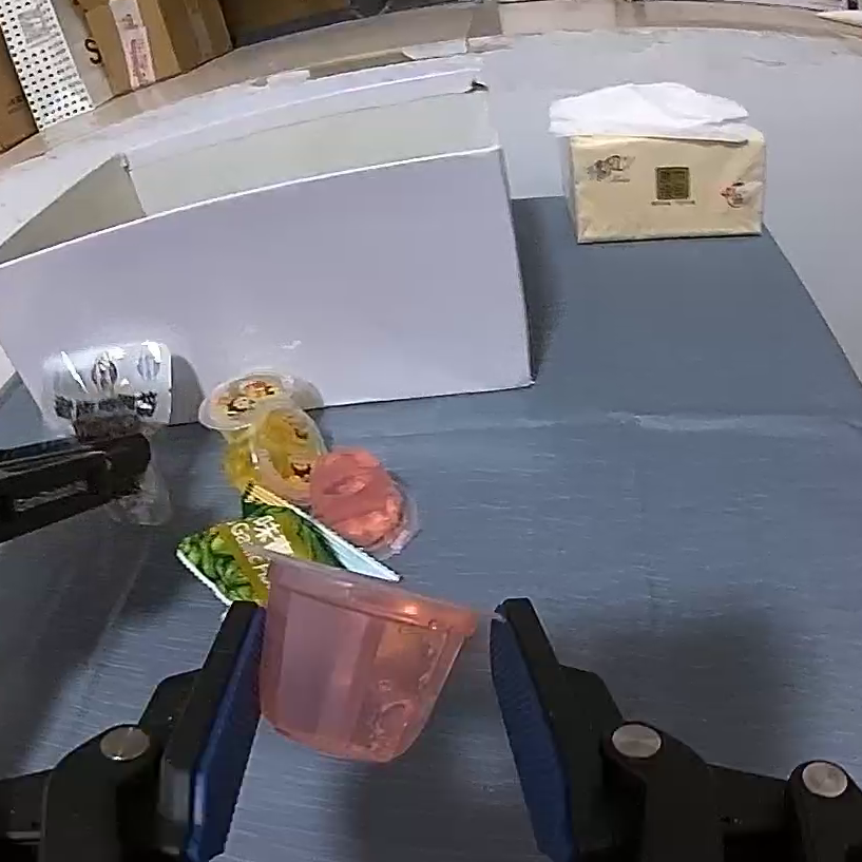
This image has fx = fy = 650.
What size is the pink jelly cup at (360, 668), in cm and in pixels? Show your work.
True size ≈ 3.0 cm
Opposite edges: (264, 642), (440, 691)
Apparent size = √((440 - 264)² + (691 - 642)²) = 183 px
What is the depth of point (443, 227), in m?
0.25
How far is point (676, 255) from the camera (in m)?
0.37
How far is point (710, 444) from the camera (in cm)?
25.2
